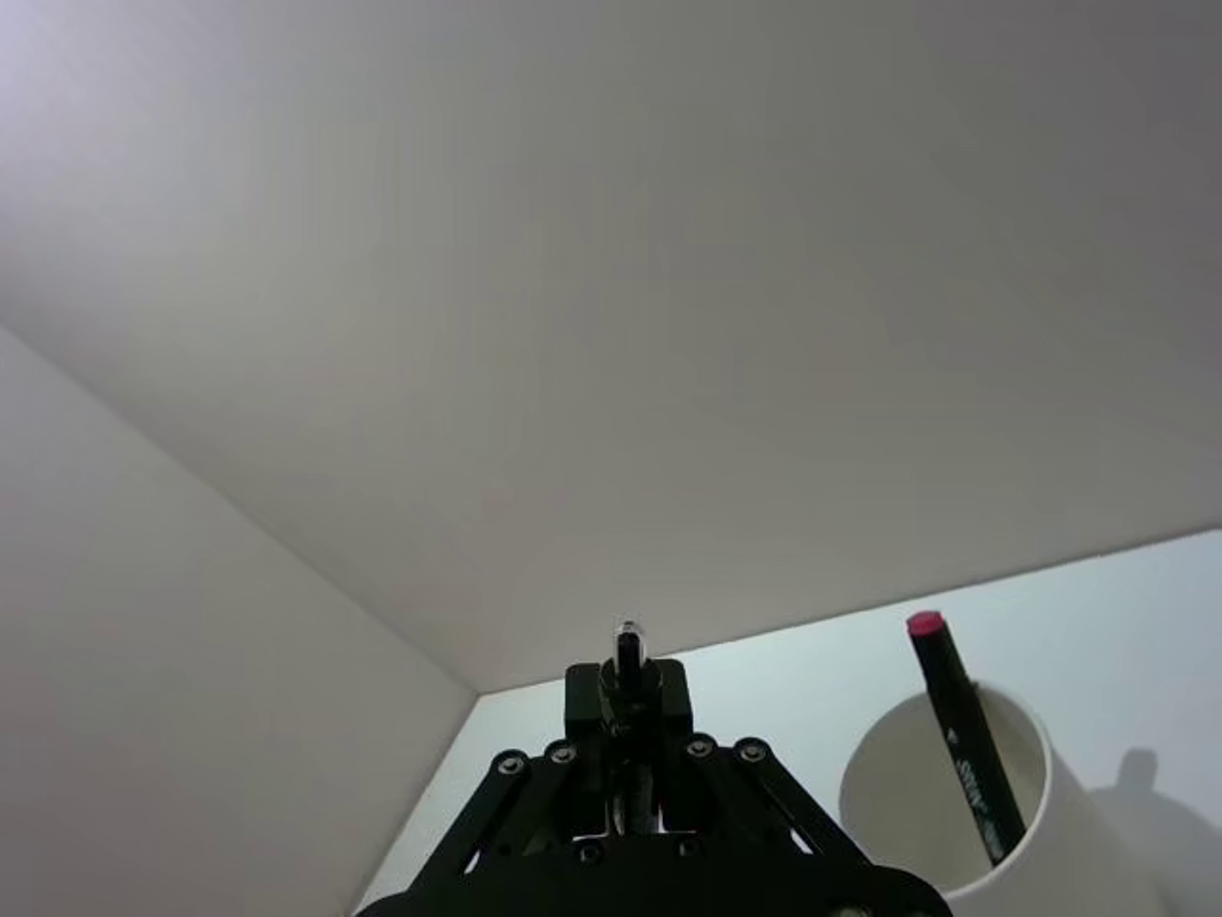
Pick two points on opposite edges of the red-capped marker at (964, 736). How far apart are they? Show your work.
Physical size ≈ 1.7 cm
Edges: (945, 743), (990, 727)
Size in the image = √((990 − 945)² + (743 − 727)²) = 48 px
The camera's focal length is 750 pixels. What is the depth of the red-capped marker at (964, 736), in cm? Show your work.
Depth = focal length × physical size ÷ size in the image = 750 × 1.7 ÷ 48 = 26.6 cm
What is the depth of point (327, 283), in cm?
54.2
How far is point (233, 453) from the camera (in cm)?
79.3
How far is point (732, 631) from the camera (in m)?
0.670
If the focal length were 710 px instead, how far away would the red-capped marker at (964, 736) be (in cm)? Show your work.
Depth = focal length × physical size ÷ size in the image = 710 × 1.7 ÷ 48 = 25.1 cm
